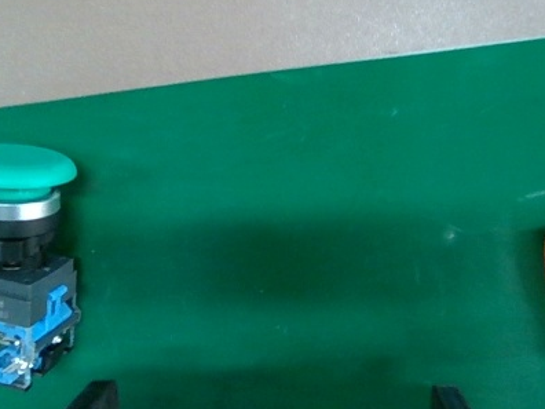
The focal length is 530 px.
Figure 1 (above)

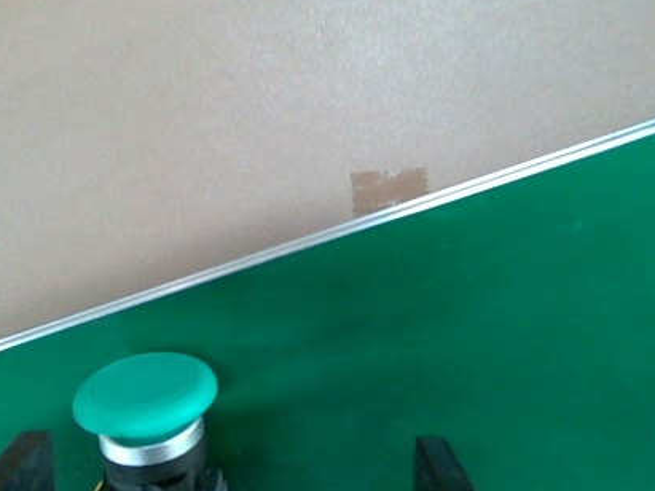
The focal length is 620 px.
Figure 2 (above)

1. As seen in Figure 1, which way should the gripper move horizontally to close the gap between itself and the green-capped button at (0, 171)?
left
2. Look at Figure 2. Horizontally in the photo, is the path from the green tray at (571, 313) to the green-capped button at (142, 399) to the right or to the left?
left
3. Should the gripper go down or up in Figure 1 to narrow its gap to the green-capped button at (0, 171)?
up
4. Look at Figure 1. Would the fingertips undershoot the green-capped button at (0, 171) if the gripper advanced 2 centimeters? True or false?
false
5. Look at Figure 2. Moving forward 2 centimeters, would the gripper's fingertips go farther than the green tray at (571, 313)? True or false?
true
